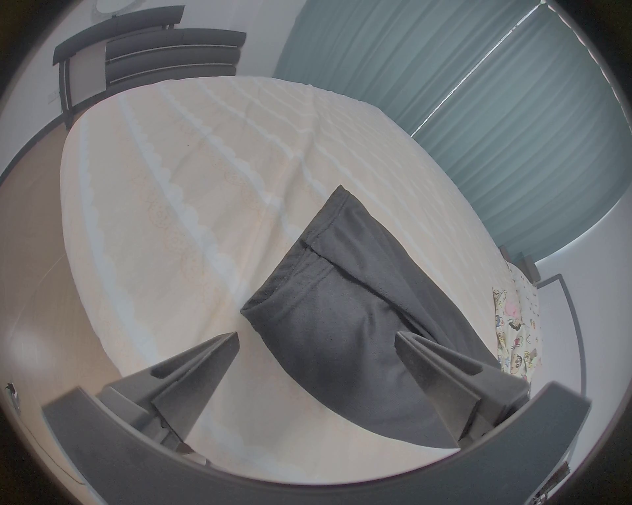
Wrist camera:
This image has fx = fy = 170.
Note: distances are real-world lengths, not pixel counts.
Question: What is the distance between pixel (223, 227) and pixel (223, 270), measured point to point? Reply in plain English.
Answer: Pixel (223, 227) and pixel (223, 270) sit about 3.8 cm from each other.

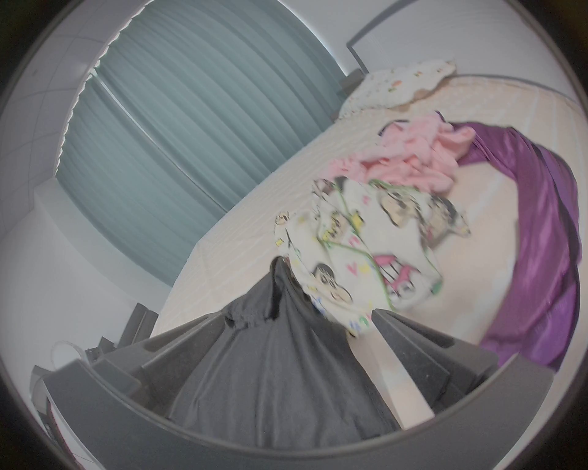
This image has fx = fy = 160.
Question: What is the distance between pixel (228, 207) and pixel (178, 169), measured point to point? Reply in plain English.
Answer: Pixel (228, 207) and pixel (178, 169) sit about 63.4 cm from each other.

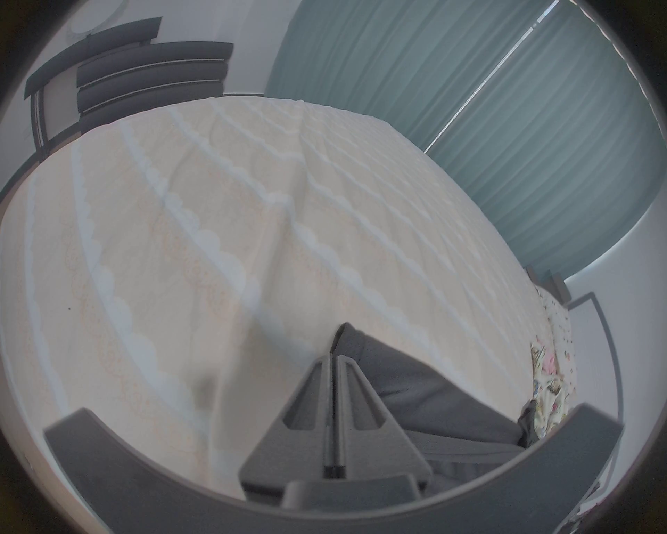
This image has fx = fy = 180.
Question: What is the distance between pixel (211, 260) and pixel (427, 241), measured point to point? Reply in plain English.
Answer: Pixel (211, 260) and pixel (427, 241) sit about 27.8 cm from each other.

